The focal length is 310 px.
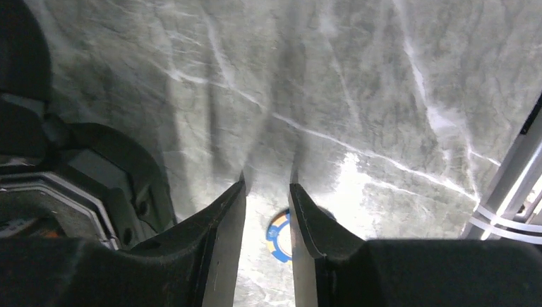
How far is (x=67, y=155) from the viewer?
0.100 metres

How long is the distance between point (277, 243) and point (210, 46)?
0.107m

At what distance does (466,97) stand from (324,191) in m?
0.075

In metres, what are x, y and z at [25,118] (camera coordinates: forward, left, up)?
(0.074, 0.059, 0.009)

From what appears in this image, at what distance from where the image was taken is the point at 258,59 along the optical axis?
0.123 m

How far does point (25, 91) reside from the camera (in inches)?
2.89

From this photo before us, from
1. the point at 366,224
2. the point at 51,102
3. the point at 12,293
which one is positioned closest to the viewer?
the point at 12,293

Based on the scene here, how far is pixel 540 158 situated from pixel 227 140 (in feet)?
0.482

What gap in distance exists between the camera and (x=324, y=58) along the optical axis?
4.82 inches

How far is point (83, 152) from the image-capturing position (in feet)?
0.341

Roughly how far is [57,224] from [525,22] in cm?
18.3

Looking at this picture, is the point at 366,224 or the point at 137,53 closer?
the point at 137,53

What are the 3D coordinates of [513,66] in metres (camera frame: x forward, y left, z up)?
(0.121, -0.099, 0.035)

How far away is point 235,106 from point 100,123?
0.203ft

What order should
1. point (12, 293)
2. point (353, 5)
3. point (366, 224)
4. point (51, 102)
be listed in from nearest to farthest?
point (12, 293)
point (353, 5)
point (51, 102)
point (366, 224)

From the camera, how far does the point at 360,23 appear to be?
116mm

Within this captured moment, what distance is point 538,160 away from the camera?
0.140 metres

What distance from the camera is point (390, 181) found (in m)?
0.149

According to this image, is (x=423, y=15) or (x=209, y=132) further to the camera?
(x=209, y=132)

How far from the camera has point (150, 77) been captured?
128 mm

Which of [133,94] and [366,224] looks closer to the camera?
[133,94]

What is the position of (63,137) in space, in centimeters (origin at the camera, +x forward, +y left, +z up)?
(10.7, 7.2, 0.6)

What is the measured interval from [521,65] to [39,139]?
17.0 centimetres
